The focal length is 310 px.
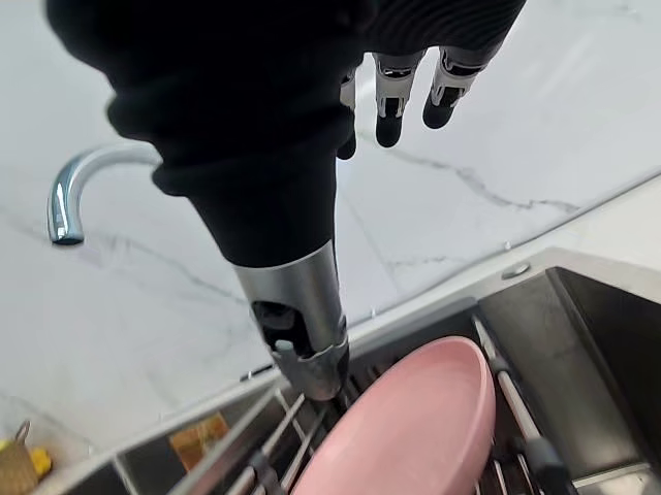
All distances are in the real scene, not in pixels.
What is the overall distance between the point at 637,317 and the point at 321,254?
0.674 ft

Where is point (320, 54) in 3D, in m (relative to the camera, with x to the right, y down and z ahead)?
(0.000, -0.028, 0.043)

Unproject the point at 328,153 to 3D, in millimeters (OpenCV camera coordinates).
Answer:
(1, -18, 54)

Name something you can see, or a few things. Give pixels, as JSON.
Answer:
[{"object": "plate", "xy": [412, 433]}]

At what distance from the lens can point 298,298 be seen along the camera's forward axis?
0.217 ft

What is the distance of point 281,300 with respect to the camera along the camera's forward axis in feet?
0.21

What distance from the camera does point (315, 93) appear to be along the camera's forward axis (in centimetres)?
4.7

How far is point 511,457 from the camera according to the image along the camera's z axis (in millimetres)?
101

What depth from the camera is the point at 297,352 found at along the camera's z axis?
7.6cm

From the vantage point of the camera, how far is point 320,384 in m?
0.09

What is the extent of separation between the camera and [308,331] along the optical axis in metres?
0.07

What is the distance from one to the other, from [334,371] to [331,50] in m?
0.07

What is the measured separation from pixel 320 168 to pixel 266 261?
0.065ft

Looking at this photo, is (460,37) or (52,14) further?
(460,37)

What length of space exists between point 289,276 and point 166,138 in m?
0.03

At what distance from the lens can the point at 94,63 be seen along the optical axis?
0.134 ft

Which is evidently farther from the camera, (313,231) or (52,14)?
(313,231)
